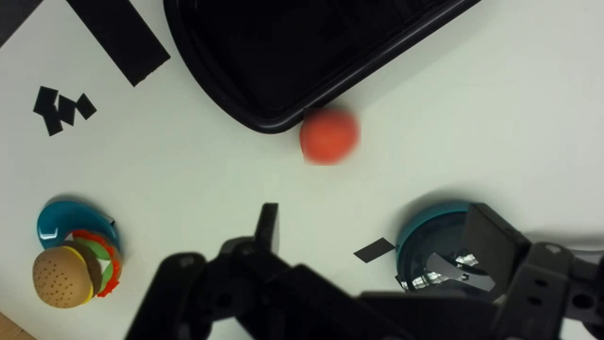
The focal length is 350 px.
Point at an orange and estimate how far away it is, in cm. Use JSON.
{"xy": [329, 137], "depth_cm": 28.1}
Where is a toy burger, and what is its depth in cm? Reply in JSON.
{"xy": [63, 278], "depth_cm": 34.3}
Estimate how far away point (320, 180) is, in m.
0.348
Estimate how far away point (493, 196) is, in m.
0.333
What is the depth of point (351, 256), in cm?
37.5
